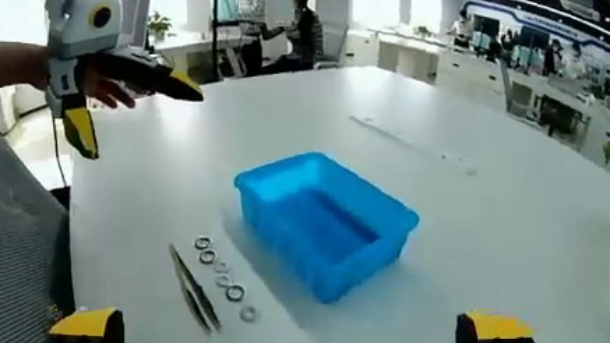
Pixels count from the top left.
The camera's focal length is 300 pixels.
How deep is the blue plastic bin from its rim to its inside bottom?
0.05 m
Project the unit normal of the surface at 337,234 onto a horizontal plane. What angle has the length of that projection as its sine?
1 degree
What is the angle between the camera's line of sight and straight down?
59 degrees
